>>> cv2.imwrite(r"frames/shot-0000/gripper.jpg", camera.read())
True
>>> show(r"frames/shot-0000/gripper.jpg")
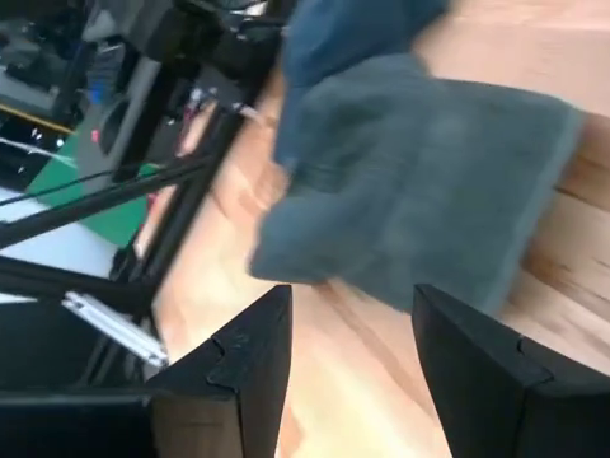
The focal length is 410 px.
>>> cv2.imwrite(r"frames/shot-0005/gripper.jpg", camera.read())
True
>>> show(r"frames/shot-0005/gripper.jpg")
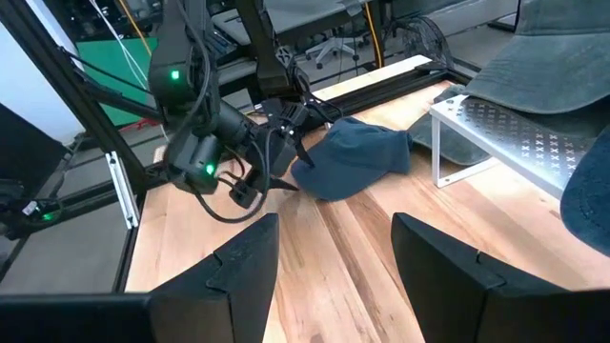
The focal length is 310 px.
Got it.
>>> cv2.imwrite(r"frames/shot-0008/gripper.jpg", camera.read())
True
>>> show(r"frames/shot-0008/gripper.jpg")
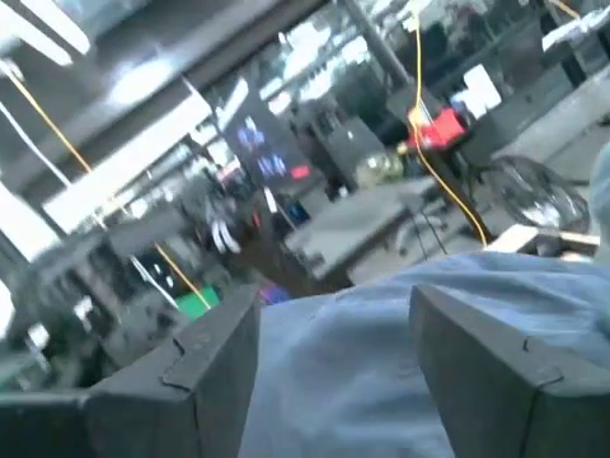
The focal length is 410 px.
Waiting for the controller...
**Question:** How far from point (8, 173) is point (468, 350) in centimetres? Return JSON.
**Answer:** {"value_cm": 425.1}

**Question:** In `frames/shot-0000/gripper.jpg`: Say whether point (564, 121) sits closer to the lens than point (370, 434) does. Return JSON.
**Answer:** {"value": true}

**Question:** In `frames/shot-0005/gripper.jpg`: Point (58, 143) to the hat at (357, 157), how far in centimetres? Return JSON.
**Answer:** {"value_cm": 368.2}

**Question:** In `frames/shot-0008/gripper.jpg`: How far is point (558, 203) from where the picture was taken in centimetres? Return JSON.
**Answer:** {"value_cm": 211.0}

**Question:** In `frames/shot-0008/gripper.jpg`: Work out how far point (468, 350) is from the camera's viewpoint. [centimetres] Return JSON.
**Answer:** {"value_cm": 7.6}

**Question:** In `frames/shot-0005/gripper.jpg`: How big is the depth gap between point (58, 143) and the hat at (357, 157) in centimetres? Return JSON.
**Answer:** {"value_cm": 256.8}

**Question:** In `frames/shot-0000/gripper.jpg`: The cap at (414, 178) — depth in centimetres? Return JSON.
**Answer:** {"value_cm": 23.2}

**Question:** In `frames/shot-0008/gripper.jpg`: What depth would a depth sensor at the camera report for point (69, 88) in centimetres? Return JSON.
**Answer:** {"value_cm": 340.4}

